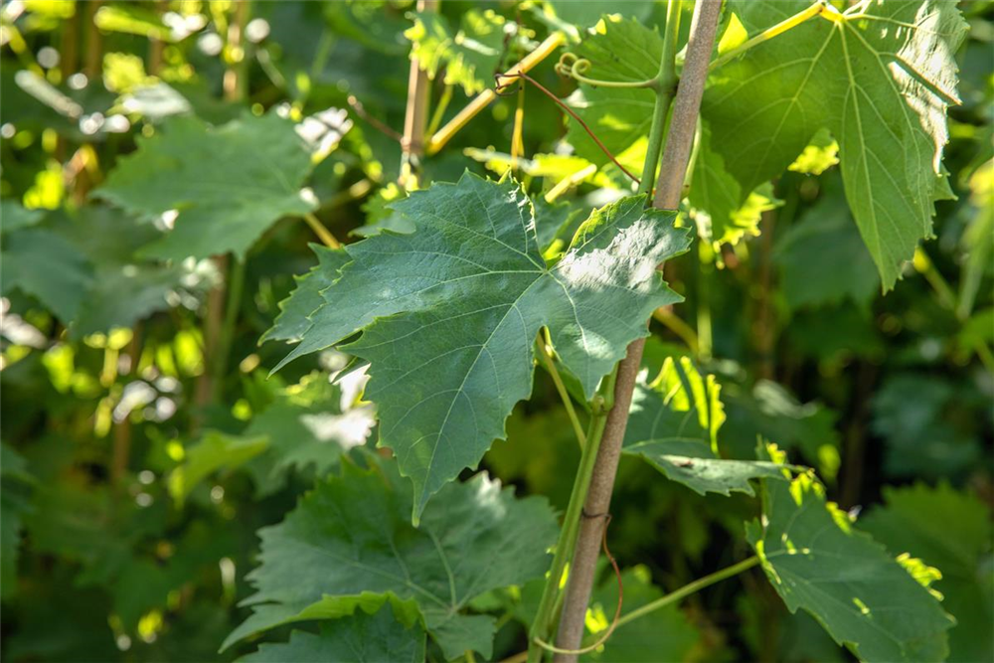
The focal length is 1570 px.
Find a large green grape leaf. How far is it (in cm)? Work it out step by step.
Position in the image: (486, 313)
Opposite edges: (277, 367), (671, 224)
Apparent span = √((671 - 277)² + (367 - 224)²) = 419 px
Actual span ≈ 14.0 cm
Depth = focal length · actual span / apparent span = 1570 · 14.0 / 419 = 52.5 cm
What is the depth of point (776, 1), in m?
0.586
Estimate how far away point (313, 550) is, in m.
0.650
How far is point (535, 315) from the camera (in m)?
0.525
